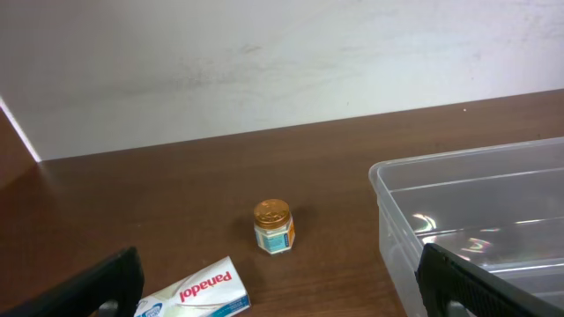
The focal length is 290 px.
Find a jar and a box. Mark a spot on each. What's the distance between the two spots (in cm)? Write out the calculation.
Jar: at (275, 233), depth ≈ 30.8 cm
Box: at (472, 201), depth ≈ 29.7 cm
Gap across the image ≈ 21.0 cm
Depth gap = 30.8 - 29.7 = 1.1 cm
Straight-line distance = sqrt(gap across the image^2 + depth gap^2) = sqrt(21.0^2 + 1.1^2) = 21.0 cm
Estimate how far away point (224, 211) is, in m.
0.41
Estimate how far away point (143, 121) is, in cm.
62.7
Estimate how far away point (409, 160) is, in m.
0.27
